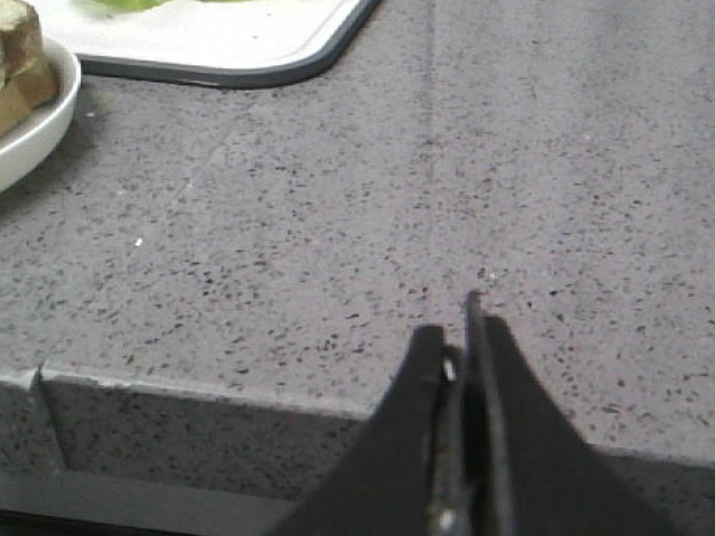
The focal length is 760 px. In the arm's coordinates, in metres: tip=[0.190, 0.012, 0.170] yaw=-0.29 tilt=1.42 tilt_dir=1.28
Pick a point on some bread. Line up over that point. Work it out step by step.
Bread: at (5, 80)
Going straight down, the gripper lands: below the picture
Gap right in the picture ≈ -0.173 m
Gap up in the picture ≈ 0.186 m
Picture right, in the arm's axes = (cos(yaw), sin(yaw)) = (cos(-0.29), sin(-0.29)) = (0.958, -0.286)
Picture up, in the arm's axes = (-sin(yaw), cos(yaw)) = (0.286, 0.958)
Move = gap right · picture right + gap up · picture up = -0.173 · (0.958, -0.286) + 0.186 · (0.286, 0.958) = (-0.113, 0.228) m
New position = tip + move = (0.190, 0.012) + (-0.113, 0.228) = (0.077, 0.240) m
Length of the move = √((-0.113)² + 0.228²) = 0.254 m
Lined up before the move (within 0.02 m)? 0.254 ≥ 0.02, so no
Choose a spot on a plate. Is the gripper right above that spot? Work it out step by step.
Plate: at (8, 159)
Going straight down, the gripper lands: below the picture
Gap right in the picture ≈ -0.148 m
Gap up in the picture ≈ 0.137 m
Picture right, in the arm's axes = (cos(yaw), sin(yaw)) = (cos(-0.29), sin(-0.29)) = (0.958, -0.286)
Picture up, in the arm's axes = (-sin(yaw), cos(yaw)) = (0.286, 0.958)
Move = gap right · picture right + gap up · picture up = -0.148 · (0.958, -0.286) + 0.137 · (0.286, 0.958) = (-0.103, 0.174) m
New position = tip + move = (0.190, 0.012) + (-0.103, 0.174) = (0.087, 0.186) m
Length of the move = √((-0.103)² + 0.174²) = 0.202 m
Lined up (within 0.02 m)? 0.202 ≥ 0.02, so no
